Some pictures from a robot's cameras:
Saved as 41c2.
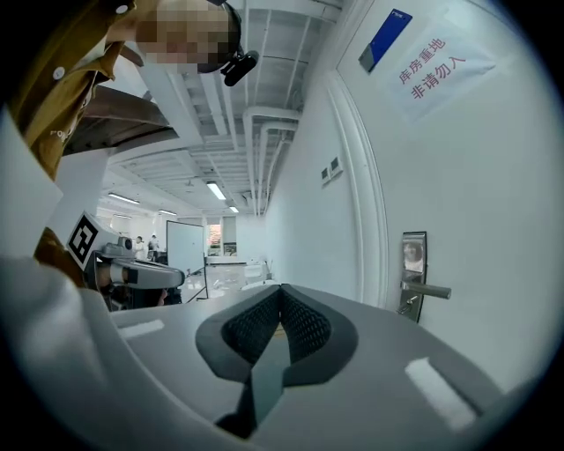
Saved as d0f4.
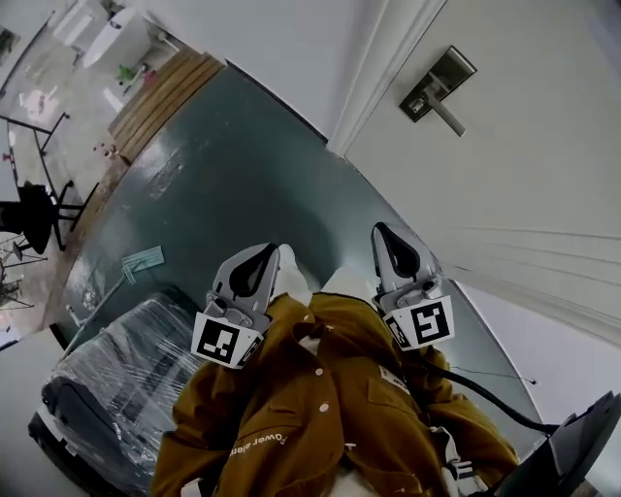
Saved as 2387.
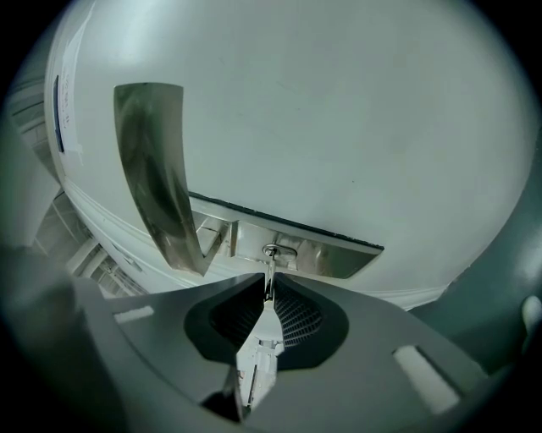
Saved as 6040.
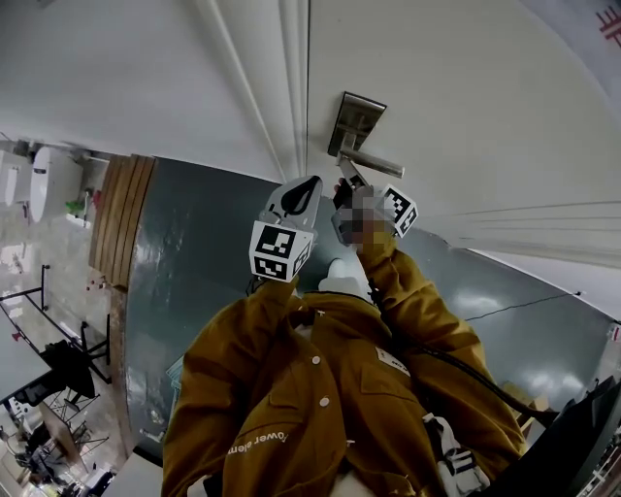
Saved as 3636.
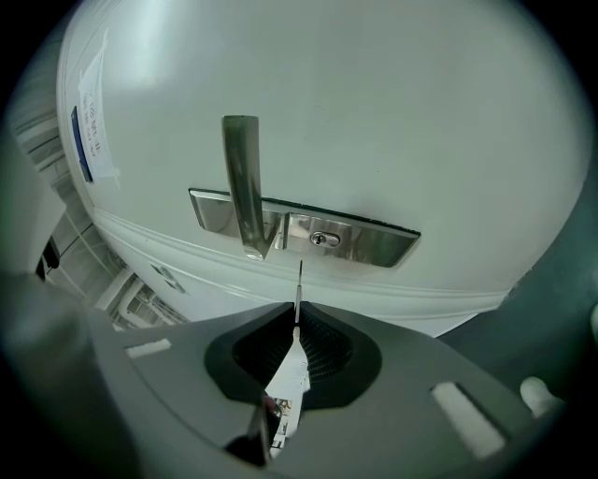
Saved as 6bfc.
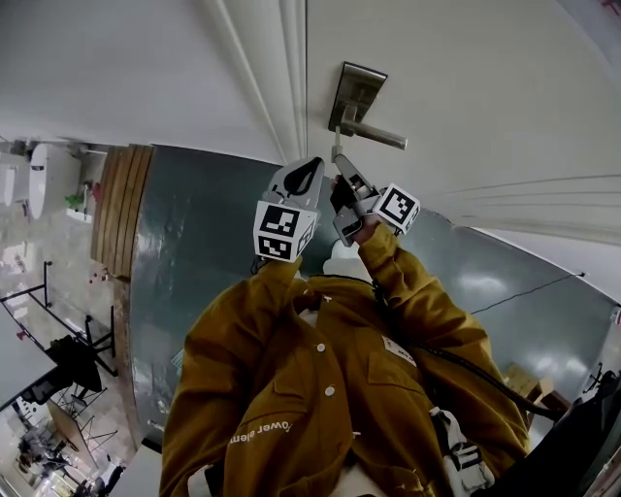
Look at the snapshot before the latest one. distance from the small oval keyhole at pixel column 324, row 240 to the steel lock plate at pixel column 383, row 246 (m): 0.08
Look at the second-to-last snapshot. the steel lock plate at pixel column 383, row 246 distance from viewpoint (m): 0.17
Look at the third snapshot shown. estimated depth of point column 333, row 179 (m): 0.10
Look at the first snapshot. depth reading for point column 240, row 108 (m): 1.17
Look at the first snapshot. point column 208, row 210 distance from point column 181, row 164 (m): 1.79
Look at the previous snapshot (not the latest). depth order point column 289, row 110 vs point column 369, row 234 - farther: point column 369, row 234
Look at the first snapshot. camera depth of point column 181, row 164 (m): 1.85
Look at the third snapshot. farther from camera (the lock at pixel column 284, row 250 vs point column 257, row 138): lock at pixel column 284, row 250
